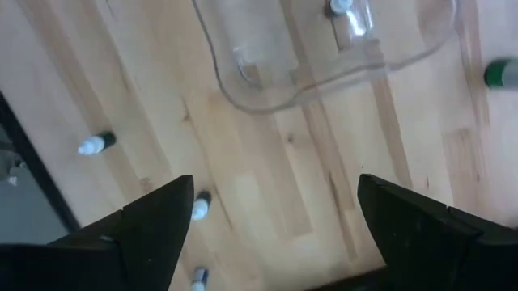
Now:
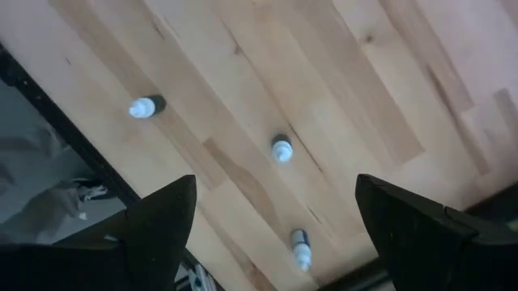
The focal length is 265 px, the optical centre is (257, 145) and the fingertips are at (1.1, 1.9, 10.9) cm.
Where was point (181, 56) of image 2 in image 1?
[140, 109]
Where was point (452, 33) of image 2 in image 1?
[351, 155]
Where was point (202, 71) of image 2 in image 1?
[154, 125]
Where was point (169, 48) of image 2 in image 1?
[131, 100]
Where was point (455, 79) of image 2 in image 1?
[346, 187]
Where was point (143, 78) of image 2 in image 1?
[103, 118]
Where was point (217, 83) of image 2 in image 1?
[164, 138]
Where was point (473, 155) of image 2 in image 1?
[347, 243]
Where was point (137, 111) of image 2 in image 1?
[86, 150]
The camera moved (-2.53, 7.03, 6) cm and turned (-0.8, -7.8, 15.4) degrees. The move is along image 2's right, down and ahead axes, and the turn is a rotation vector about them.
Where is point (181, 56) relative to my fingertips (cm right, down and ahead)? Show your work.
Match in image 1: (140, 109)
Lens distortion: small
Corrected for the turn = (140, 109) rotated by (0.8, 7.8, -15.4) degrees = (175, 133)
Shift in y = 133 - 56 = 77 px
Pixels from centre = 133 - 145 = -12 px
Depth = (focal length · move down - pixels from centre · move ahead) / shift = (265 · 7.03 - (-12) · 6) / 77 = (1862.95 - (-72)) / 77 = 1934.95 / 77 = 25.1 cm
Right of the camera ≈ -7.3 cm
Down from the camera ≈ -8.6 cm
Offset = (right, down, depth) - fingertips = (-7.3, -8.6, 25.1) - (1.1, 1.9, 10.9) = (-8.4, -10.5, 14.2) cm
Would closing now pinch that exact spot? no
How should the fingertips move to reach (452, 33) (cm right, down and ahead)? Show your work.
Match in image 1: (351, 155)
Lens distortion: small
Corrected for the turn = (351, 155) rotated by (0.8, 7.8, -15.4) degrees = (392, 120)
Shift in y = 120 - 33 = 87 px
Pixels from centre = 120 - 145 = -25 px
Depth = (focal length · move down - pixels from centre · move ahead) / shift = (265 · 7.03 - (-25) · 6) / 87 = (1862.95 - (-150)) / 87 = 2012.95 / 87 = 23.1 cm
Right of the camera ≈ 17.3 cm
Down from the camera ≈ -10.0 cm
Offset = (right, down, depth) - fingertips = (17.3, -10.0, 23.1) - (1.1, 1.9, 10.9) = (16.2, -11.9, 12.2) cm
Would closing now pinch that exact spot? no
